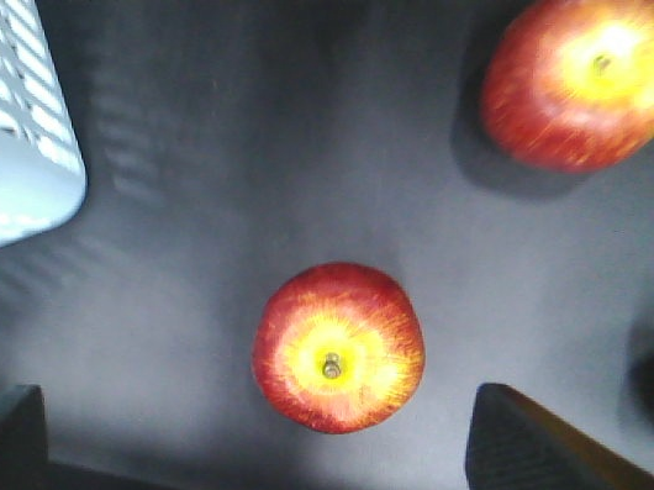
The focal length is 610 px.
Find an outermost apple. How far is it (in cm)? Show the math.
Pixel: (337, 361)
Edges: (257, 379), (416, 318)
Size in the image = √((416 − 257)² + (379 − 318)²) = 170 px
True size ≈ 7.0 cm
Depth = focal length × true size / size in the image = 610 × 7.0 / 170 = 25.1 cm
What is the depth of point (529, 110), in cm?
24.6
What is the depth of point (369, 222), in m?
0.321
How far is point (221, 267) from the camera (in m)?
0.335
